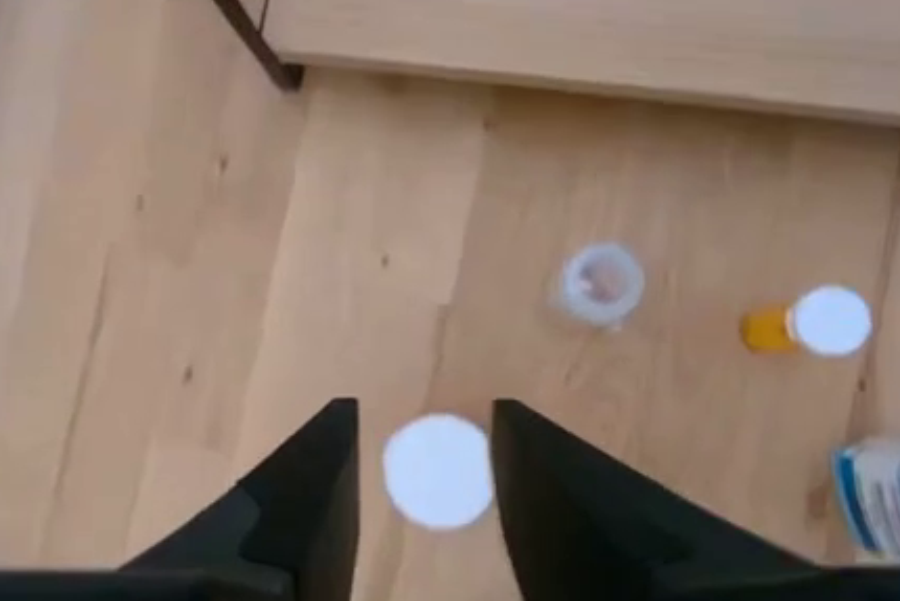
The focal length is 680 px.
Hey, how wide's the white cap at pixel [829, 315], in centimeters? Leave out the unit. 2.9
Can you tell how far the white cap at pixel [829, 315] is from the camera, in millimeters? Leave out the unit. 254
